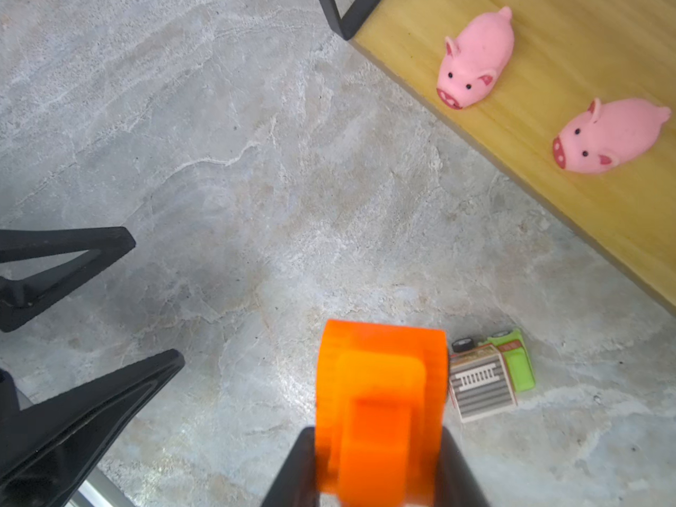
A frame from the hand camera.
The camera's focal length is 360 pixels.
How far into the scene is the surface at [131, 225], counting from the camera?
(A) 10.4 in (B) 7.3 in
Answer:
A
how far away is the surface at [384, 97] from the camera in this shot
(A) 8.9 in (B) 18.1 in
Answer:
A
What's the z-distance of the surface at [107, 499] from the camera?
(A) 10.3 in (B) 26.7 in (C) 16.6 in
Answer:
A
Find how much deeper the surface at [584, 347] is than the surface at [353, 353] in this image.
(A) 4.7 in (B) 2.3 in
Answer:
A
Distance of the surface at [409, 239] from the lens?
(A) 8.6 in (B) 16.5 in
Answer:
A
Tell me the distance between the camera and the surface at [234, 232].
(A) 9.7 in (B) 20.7 in
Answer:
A
